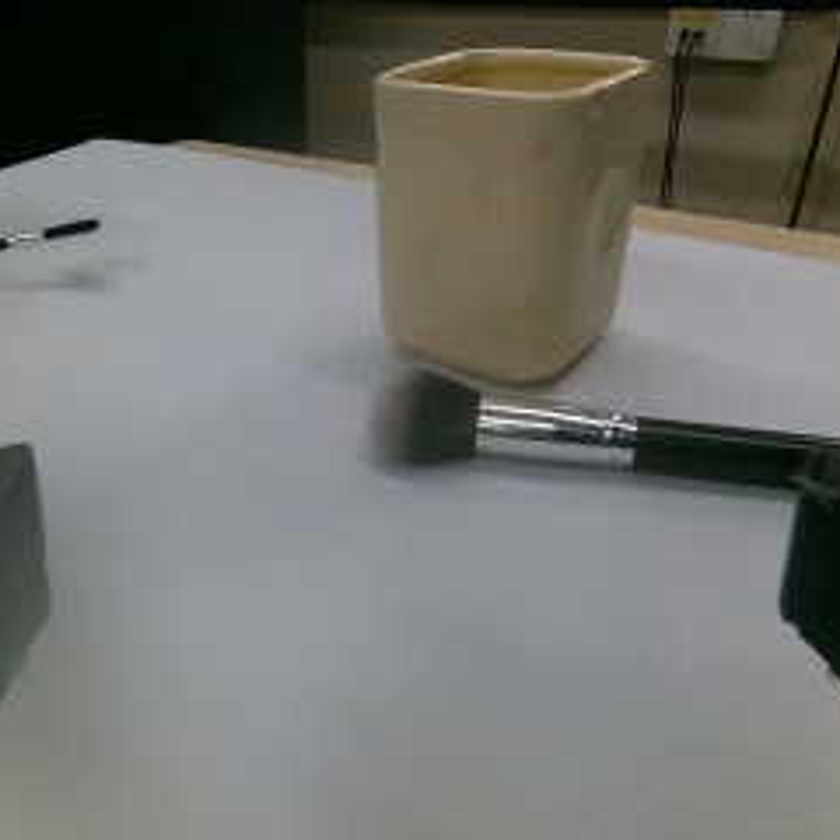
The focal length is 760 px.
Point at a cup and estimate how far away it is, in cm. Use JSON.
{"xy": [509, 124], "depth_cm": 23.9}
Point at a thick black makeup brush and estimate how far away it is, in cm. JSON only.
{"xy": [439, 421], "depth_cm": 24.9}
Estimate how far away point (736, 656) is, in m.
0.186
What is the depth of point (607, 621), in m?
0.198
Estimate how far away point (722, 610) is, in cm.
19.8
